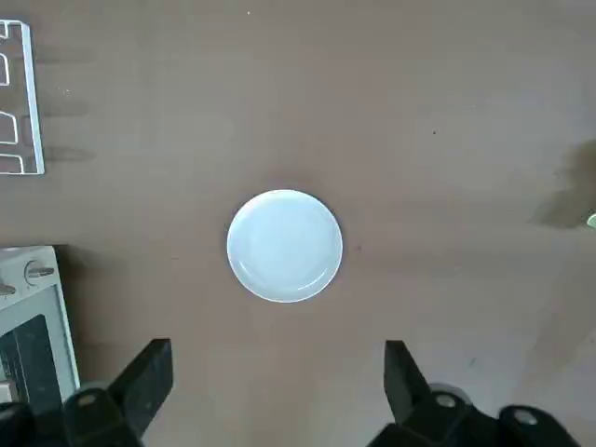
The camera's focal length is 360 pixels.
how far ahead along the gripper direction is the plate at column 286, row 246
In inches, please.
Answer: about 16.9 inches
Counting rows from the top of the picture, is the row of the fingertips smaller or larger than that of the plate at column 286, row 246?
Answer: larger
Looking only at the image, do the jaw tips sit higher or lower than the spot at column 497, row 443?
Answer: higher
